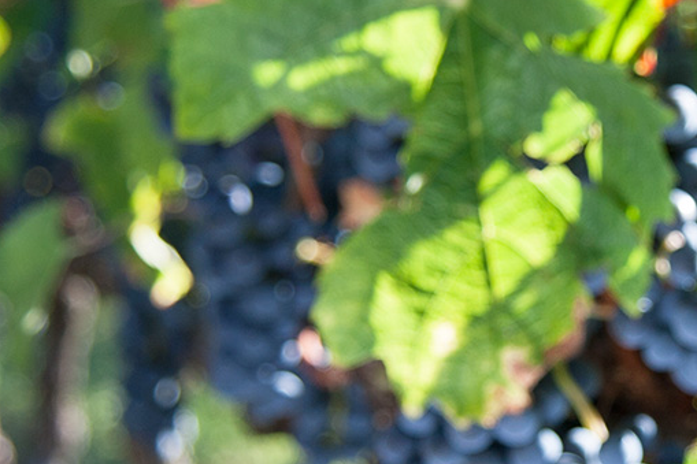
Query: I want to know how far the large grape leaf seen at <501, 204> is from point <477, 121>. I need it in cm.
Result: around 2.5 centimeters
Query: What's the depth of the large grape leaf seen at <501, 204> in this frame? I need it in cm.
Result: around 51.4 centimeters
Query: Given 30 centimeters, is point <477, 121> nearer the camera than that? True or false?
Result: false
